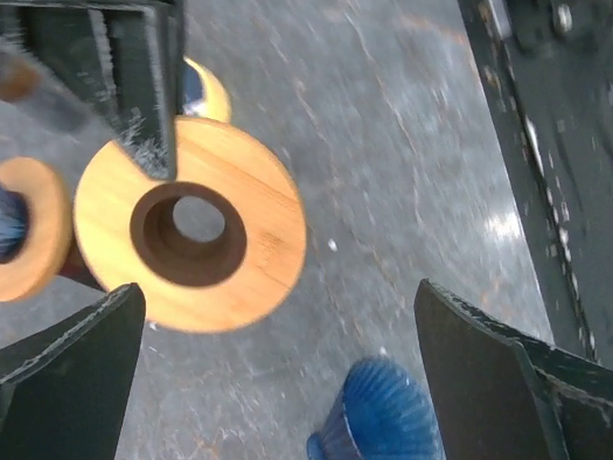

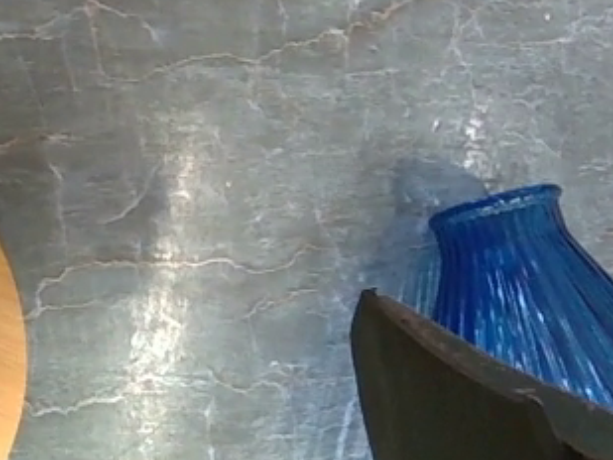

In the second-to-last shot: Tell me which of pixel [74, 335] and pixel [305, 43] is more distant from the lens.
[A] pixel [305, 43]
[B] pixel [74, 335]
A

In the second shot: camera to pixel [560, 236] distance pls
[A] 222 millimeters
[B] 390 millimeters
A

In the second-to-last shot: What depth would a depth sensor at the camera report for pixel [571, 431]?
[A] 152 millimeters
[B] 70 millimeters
B

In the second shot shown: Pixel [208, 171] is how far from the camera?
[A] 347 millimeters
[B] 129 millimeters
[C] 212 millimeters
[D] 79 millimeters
C

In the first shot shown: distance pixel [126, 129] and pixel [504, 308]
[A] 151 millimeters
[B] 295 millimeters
B

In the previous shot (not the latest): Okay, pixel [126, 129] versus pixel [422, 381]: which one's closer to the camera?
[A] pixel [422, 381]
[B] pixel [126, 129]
B

